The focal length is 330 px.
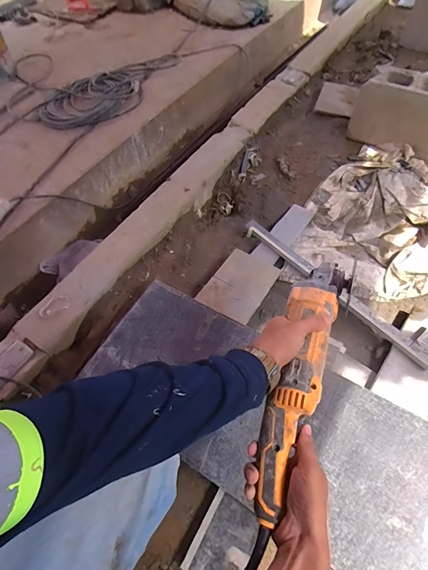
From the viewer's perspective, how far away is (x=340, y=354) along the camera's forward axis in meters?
0.72

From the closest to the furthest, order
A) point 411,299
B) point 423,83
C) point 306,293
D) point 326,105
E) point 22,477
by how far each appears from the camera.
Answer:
1. point 22,477
2. point 306,293
3. point 411,299
4. point 423,83
5. point 326,105

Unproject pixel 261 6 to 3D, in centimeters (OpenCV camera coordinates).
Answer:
(23.6, -138.3, 164.2)

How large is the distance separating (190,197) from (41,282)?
58.3 centimetres

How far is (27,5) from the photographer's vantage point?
1802 mm

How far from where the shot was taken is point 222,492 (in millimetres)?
589

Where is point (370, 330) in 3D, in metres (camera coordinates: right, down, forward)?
(0.364, 0.105, 0.770)

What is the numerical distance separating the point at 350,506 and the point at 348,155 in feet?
3.22

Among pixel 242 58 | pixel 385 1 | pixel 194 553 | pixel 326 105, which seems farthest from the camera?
pixel 385 1

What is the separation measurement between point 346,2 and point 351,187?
1.87m

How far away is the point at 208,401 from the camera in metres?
0.34

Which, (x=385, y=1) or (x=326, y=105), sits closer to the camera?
(x=326, y=105)

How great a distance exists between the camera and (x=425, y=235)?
0.87 m

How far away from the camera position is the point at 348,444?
0.60 meters

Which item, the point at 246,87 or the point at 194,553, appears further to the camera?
the point at 246,87

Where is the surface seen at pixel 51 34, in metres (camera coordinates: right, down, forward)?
(-0.846, -1.308, 1.723)

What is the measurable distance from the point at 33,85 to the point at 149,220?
99.1 cm

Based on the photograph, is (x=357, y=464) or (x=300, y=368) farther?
(x=357, y=464)

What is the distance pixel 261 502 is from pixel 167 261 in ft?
2.13

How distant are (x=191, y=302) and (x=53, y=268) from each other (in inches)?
24.26

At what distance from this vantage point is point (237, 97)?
1.65 meters

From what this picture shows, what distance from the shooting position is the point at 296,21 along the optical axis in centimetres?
182.1

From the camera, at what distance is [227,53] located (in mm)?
1476
